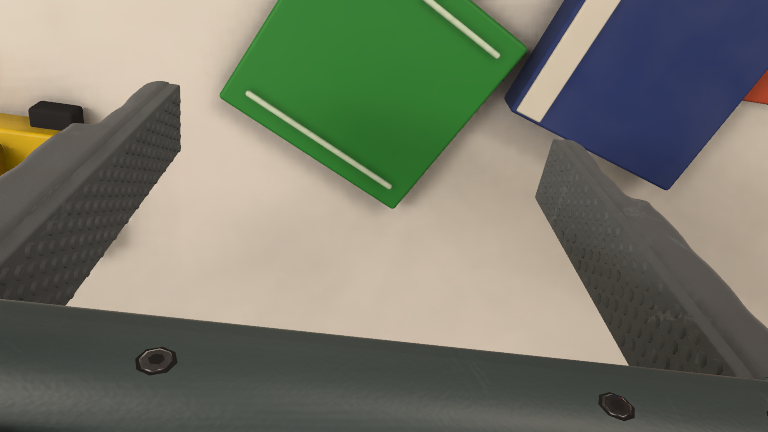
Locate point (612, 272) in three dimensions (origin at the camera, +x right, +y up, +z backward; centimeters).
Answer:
(6.0, -1.5, -15.3)

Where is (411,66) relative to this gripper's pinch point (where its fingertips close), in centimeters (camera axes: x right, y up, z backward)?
(1.9, 4.8, -7.9)

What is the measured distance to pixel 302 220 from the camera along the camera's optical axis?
0.34 m

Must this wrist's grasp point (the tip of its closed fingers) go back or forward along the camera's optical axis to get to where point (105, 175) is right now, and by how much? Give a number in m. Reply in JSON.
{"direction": "back", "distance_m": 0.068}

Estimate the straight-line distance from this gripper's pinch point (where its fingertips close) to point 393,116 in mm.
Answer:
95

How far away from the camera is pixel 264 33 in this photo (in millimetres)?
276

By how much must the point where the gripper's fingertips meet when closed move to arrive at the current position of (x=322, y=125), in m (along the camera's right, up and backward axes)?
(-0.026, 0.021, -0.093)

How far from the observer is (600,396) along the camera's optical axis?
7.7 cm

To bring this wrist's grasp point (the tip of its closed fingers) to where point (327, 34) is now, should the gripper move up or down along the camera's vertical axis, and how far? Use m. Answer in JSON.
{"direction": "up", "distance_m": 0.061}

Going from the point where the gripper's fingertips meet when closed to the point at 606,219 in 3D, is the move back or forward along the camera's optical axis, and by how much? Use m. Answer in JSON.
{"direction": "back", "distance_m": 0.047}

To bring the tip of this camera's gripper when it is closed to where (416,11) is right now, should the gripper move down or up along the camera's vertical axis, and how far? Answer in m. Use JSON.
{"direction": "up", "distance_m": 0.070}

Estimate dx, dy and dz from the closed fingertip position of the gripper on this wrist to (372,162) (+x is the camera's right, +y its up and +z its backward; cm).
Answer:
(0.0, 0.3, -10.3)

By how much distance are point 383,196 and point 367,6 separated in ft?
0.33

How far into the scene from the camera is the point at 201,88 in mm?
304

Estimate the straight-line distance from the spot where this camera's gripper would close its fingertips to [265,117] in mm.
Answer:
108

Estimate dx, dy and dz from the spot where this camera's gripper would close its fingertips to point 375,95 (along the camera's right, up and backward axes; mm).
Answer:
(2, 35, -86)

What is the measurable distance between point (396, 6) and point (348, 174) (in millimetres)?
89

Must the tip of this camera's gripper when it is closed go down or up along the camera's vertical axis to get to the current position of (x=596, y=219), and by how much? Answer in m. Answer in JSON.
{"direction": "down", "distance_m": 0.026}

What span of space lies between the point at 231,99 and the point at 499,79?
134 mm

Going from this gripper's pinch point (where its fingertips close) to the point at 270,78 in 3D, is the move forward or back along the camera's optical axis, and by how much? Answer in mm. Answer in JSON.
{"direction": "forward", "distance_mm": 80}
